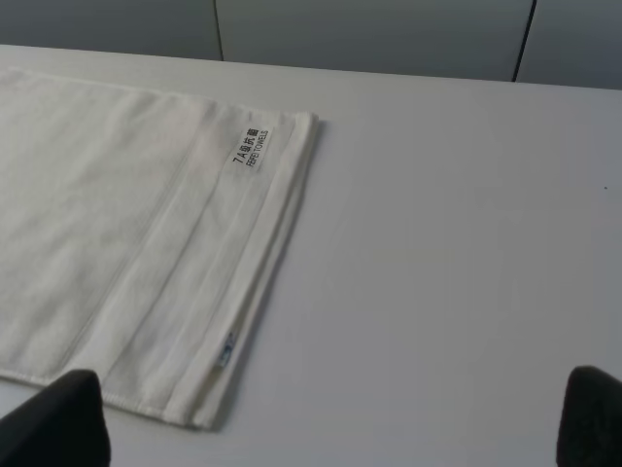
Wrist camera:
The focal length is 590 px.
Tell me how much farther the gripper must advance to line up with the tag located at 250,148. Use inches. approx. 17in
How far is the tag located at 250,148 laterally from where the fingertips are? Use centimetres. 5cm left
